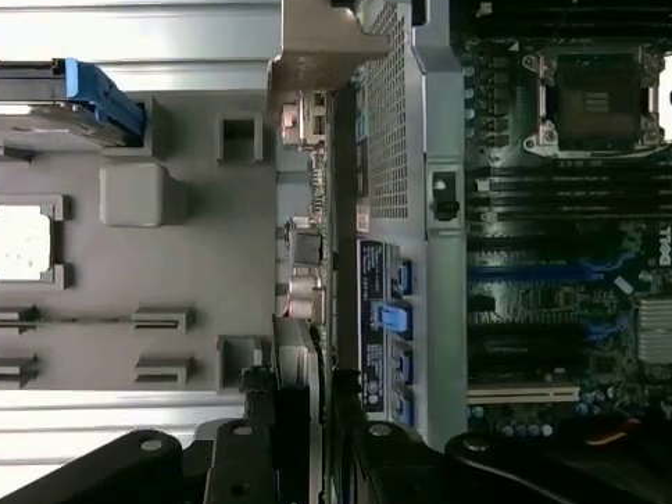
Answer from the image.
- the CPU socket near (597, 95) breadth: 80 millimeters
